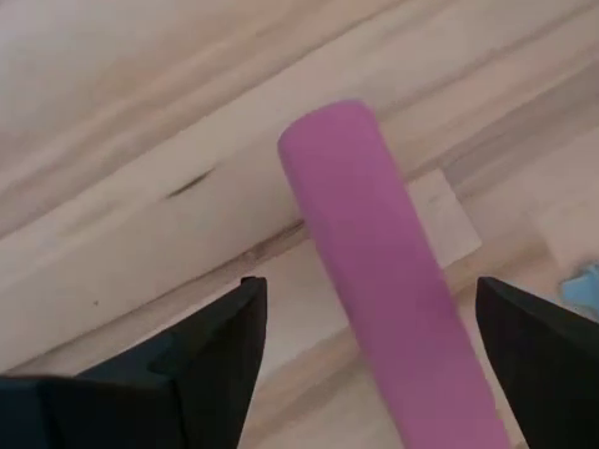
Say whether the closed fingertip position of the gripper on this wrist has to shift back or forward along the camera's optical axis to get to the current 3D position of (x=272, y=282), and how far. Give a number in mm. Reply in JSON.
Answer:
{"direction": "forward", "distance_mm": 79}

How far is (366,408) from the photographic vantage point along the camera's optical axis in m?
0.19

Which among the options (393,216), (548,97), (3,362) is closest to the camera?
(393,216)

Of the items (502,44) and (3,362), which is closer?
(502,44)

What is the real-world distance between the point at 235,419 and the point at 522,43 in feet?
0.62

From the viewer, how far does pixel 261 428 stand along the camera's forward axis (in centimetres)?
19.0

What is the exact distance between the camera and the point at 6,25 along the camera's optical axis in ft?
0.62

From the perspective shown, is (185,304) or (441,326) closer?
(441,326)

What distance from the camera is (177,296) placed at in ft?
0.62

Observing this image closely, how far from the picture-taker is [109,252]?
190 mm

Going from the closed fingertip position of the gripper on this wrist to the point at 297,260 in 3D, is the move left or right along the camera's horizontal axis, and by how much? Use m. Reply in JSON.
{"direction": "left", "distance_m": 0.021}

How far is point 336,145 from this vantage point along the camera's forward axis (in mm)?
111

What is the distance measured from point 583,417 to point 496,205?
13.0 cm

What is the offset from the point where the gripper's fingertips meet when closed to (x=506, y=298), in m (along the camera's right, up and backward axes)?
(0.025, 0.003, 0.022)

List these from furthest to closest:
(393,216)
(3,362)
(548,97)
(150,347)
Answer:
(3,362), (548,97), (393,216), (150,347)

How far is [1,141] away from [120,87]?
0.188ft

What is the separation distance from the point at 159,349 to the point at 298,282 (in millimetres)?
120

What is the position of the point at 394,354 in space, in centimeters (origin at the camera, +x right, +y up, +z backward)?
(2.9, -3.9, -11.8)

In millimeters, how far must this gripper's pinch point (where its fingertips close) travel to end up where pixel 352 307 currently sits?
11

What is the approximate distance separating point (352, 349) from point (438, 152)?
99mm

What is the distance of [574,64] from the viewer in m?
0.17

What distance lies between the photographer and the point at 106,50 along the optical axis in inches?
7.31

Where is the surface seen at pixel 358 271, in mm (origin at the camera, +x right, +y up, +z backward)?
(17, -13, -114)

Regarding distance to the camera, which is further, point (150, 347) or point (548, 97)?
point (548, 97)

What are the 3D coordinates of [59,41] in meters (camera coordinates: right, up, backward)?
(-0.104, 0.080, -0.187)

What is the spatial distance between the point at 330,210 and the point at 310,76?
3.63 inches

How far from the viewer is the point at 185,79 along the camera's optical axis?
18.4cm
